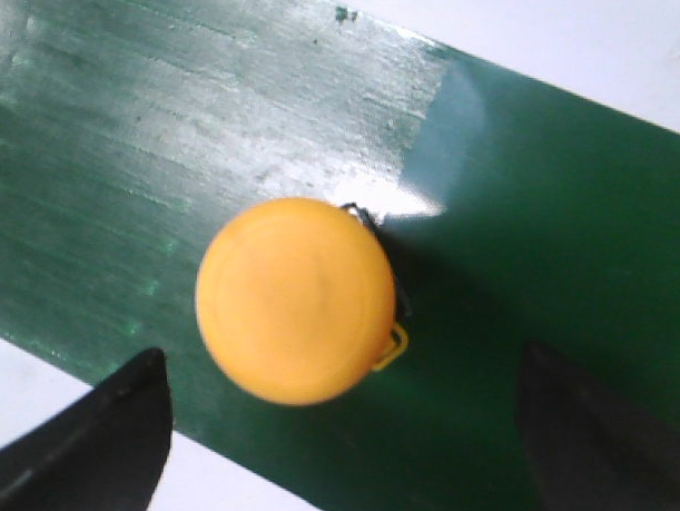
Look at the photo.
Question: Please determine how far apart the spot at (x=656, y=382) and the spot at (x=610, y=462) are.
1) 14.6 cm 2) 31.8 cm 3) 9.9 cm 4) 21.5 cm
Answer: 3

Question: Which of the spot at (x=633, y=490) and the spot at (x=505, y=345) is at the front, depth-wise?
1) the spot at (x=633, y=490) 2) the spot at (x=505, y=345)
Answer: 1

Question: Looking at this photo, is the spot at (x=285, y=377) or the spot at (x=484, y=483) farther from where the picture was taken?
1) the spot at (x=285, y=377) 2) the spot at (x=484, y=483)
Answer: 2

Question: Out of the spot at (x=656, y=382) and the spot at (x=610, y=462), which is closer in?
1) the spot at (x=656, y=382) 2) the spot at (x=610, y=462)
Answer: 2

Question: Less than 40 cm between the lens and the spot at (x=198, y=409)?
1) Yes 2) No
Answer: 1

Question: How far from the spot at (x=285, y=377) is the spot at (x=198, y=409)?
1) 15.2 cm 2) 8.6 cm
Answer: 2

